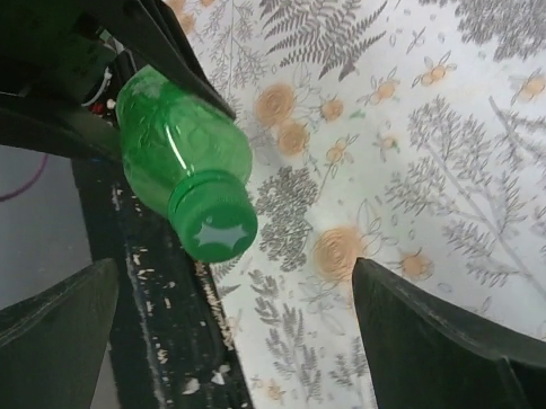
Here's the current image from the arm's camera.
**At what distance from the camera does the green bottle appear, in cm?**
18 cm.

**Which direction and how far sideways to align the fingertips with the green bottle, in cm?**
Left 2 cm.

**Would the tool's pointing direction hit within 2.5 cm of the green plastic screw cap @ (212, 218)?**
Yep.

